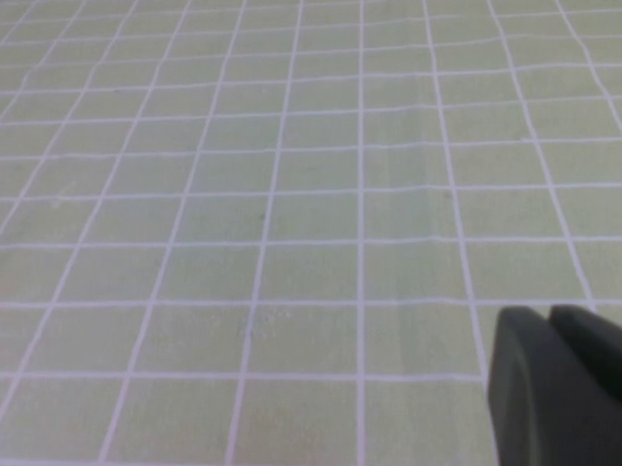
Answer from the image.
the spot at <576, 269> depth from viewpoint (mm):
308
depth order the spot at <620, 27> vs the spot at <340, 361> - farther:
spot at <620, 27>
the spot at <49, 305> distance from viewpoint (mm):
319
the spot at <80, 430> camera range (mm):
266
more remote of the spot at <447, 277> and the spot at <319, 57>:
spot at <319, 57>
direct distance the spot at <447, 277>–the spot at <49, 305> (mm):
190
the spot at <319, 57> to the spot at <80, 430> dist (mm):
313
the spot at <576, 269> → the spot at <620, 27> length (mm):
246
